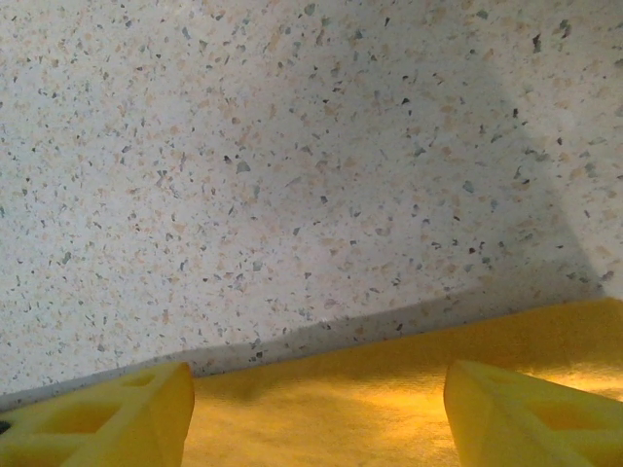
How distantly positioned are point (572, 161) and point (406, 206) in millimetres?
45

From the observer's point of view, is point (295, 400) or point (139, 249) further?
point (139, 249)

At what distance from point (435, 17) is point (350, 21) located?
0.025 meters

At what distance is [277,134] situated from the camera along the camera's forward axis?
12.8 centimetres

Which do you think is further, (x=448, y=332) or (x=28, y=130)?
(x=28, y=130)

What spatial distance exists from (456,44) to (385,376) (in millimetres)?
97

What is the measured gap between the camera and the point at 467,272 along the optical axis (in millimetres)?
112

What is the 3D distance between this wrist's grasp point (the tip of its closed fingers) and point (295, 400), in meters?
0.040

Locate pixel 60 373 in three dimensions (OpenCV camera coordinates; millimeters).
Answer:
(-123, 66, 184)

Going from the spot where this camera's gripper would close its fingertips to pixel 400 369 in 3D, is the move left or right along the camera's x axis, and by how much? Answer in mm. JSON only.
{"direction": "right", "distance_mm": 24}

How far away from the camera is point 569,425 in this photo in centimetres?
6.9

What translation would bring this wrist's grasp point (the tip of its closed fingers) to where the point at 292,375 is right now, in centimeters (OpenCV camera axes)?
(-0.8, 1.2, 3.5)

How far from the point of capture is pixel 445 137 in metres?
0.110

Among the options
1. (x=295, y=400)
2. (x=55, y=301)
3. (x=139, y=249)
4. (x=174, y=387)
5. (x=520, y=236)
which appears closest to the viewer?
(x=174, y=387)

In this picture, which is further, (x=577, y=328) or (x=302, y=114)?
(x=302, y=114)

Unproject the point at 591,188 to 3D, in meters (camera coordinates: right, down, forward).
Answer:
(0.073, -0.013, 0.099)

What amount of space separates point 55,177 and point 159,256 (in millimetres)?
65

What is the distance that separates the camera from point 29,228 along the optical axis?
17.8 cm

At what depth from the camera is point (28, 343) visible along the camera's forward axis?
0.190 m

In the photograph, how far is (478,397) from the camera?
0.075 metres

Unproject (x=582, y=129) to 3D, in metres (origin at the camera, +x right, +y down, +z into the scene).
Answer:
(0.070, -0.028, 0.098)

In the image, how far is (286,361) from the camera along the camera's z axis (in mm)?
135

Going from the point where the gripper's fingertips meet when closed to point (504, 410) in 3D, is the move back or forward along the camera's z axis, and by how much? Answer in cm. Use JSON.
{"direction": "back", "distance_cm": 2.7}

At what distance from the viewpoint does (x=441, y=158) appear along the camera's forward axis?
0.364 feet

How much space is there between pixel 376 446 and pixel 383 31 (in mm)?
130

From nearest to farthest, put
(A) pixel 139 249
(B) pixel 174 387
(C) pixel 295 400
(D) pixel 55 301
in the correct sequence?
(B) pixel 174 387
(C) pixel 295 400
(A) pixel 139 249
(D) pixel 55 301

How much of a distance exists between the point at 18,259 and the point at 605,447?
0.229 meters
